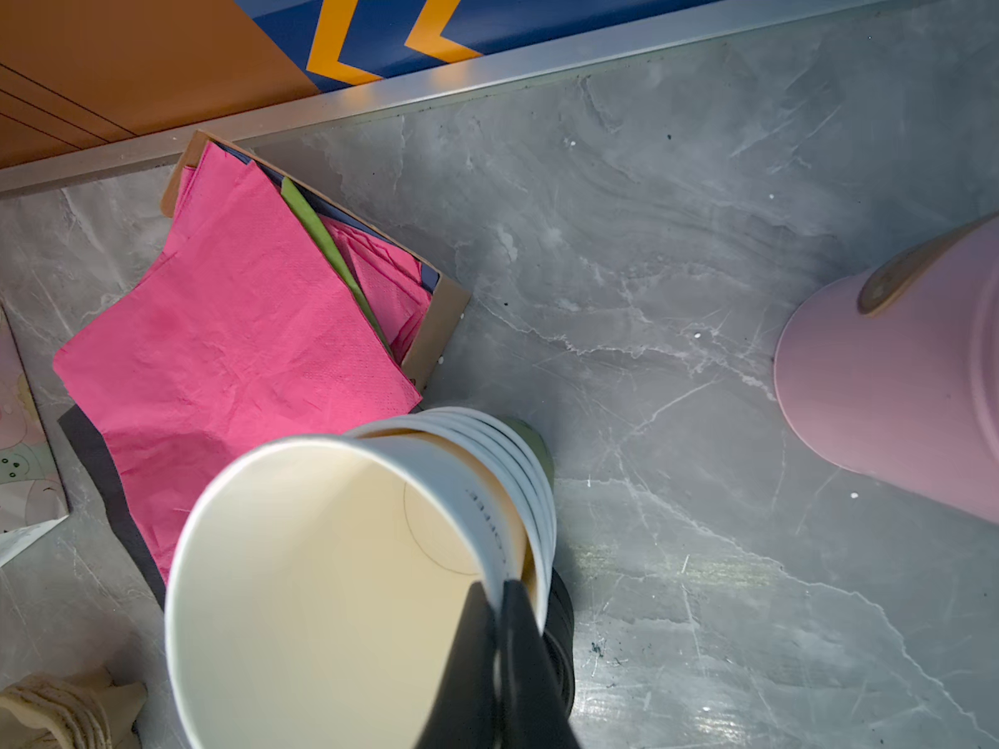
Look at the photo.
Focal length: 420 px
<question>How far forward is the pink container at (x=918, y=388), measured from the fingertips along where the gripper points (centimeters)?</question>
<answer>5.4 cm</answer>
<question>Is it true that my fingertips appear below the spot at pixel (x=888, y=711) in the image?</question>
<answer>No</answer>
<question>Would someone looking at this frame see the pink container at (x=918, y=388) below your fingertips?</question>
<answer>No</answer>
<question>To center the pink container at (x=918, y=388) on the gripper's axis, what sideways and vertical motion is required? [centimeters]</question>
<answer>Right by 13.6 cm; up by 2.0 cm</answer>
